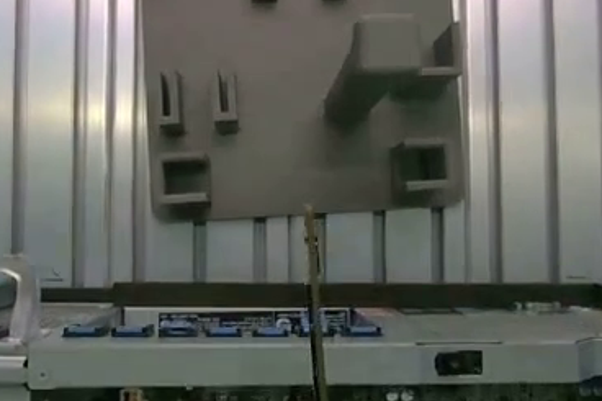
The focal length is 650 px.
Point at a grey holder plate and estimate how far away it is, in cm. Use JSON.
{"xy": [300, 33], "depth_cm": 43.0}
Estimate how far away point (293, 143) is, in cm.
42.7
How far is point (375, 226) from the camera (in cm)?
43.4
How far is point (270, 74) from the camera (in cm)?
42.8
